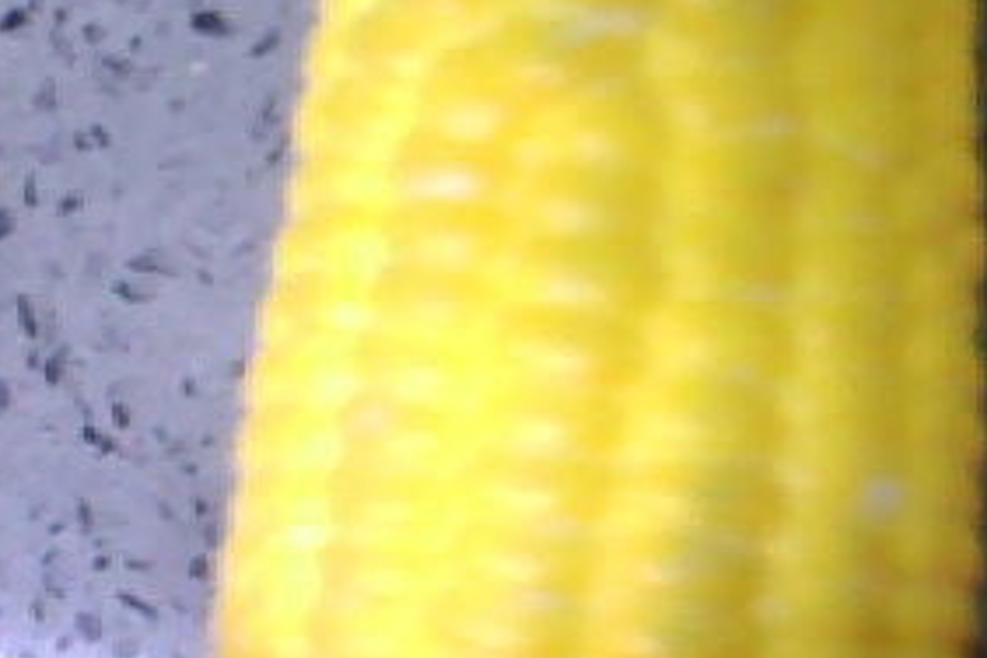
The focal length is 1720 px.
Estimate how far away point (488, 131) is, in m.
0.093
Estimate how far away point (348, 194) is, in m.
0.097
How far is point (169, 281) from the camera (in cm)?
13.5
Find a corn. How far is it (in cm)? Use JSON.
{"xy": [593, 621], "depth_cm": 8.7}
